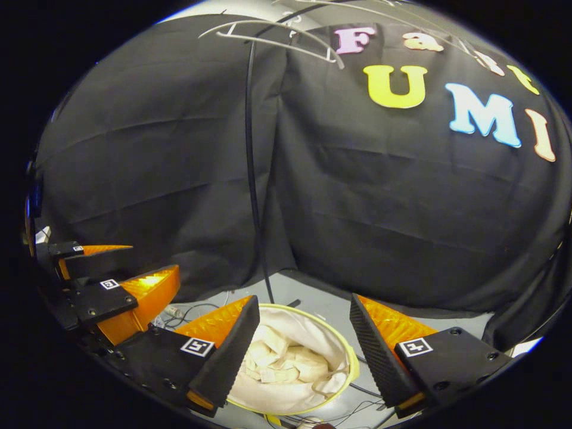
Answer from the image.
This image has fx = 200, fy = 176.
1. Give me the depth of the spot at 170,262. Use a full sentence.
Looking through the camera, the spot at 170,262 is about 787 mm away.
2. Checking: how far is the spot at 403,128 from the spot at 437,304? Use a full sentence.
The Euclidean distance from the spot at 403,128 to the spot at 437,304 measures 992 mm.
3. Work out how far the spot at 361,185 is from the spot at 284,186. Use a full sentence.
The 3D distance between the spot at 361,185 and the spot at 284,186 comes to 405 mm.
